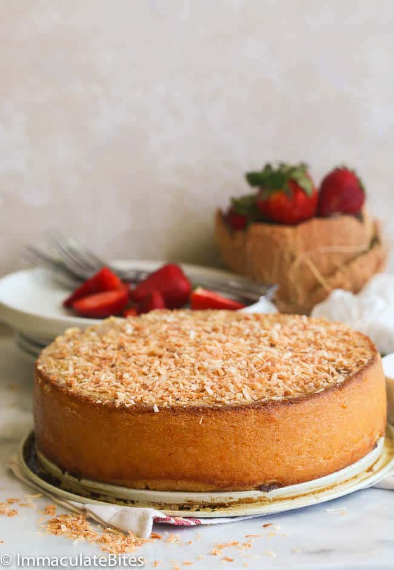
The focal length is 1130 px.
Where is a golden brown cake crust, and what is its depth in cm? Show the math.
Location: (214, 434)
Opposite edges: (37, 444), (383, 424)
Apparent span = sqrt((383 - 37)^2 + (444 - 424)^2) = 347 px
Actual span: about 22.4 cm
Distance = focal length * actual span / apparent span = 1130 * 22.4 / 347 = 72.9 cm
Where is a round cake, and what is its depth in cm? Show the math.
Location: (208, 399)
Opposite edges: (34, 404), (383, 397)
Apparent span = sqrt((383 - 34)^2 + (404 - 397)^2) = 349 px
Actual span: about 23.1 cm
Distance = focal length * actual span / apparent span = 1130 * 23.1 / 349 = 74.8 cm
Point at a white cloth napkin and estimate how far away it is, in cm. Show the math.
Location: (118, 512)
Opposite edges: (11, 470), (260, 515)
Apparent span = sqrt((260 - 11)^2 + (515 - 470)^2) = 253 px
Actual span: about 16.0 cm
Distance = focal length * actual span / apparent span = 1130 * 16.0 / 253 = 71.5 cm
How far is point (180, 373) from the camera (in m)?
0.771
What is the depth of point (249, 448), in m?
0.724
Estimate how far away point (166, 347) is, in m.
0.816
